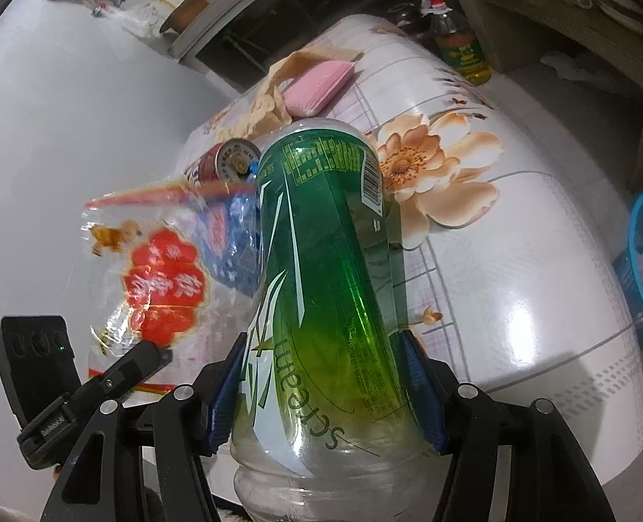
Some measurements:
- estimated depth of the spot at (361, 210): 115mm.
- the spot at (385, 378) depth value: 83mm.
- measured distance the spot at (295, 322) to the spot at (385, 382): 36mm.
